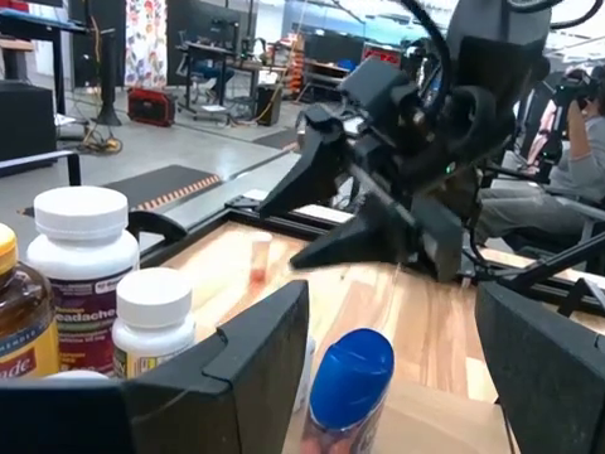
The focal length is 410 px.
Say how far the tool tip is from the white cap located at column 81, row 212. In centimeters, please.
23
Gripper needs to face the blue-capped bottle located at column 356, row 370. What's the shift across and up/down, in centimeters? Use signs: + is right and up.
-1, -9
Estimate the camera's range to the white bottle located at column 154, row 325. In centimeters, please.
24
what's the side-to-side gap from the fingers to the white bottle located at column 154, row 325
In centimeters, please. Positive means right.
-14
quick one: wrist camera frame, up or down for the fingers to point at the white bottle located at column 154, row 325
down
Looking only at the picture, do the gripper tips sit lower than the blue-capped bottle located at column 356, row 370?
no
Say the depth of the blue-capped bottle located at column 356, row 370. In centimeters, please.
22
